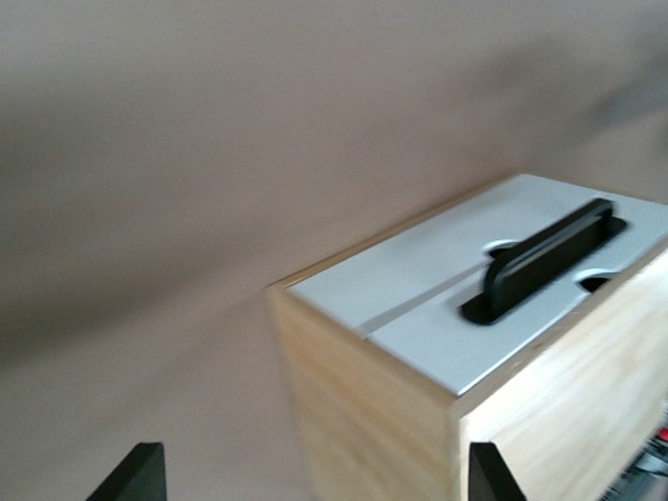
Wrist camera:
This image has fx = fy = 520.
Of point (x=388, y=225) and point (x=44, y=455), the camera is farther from point (x=388, y=225).
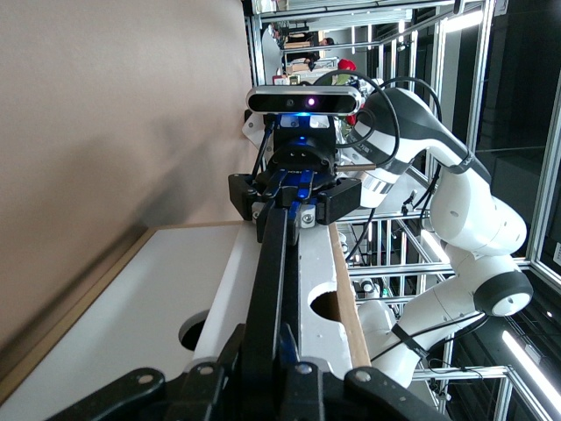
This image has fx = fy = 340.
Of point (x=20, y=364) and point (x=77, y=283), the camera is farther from point (x=77, y=283).
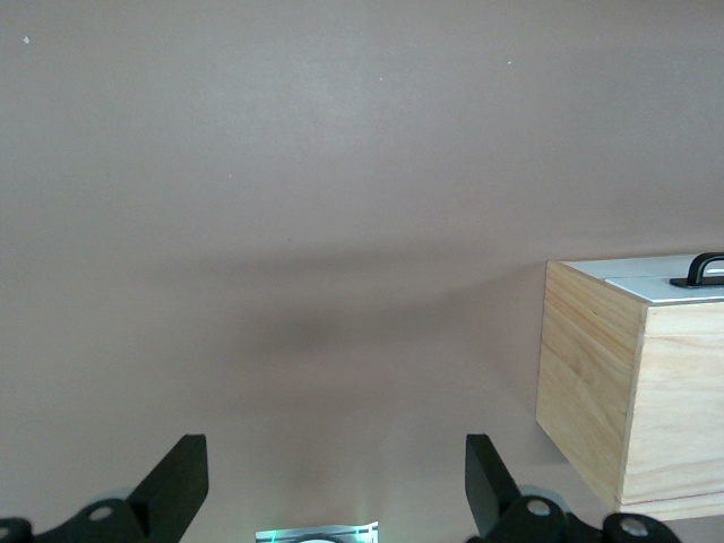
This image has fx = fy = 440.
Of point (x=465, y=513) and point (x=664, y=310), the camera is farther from point (x=465, y=513).
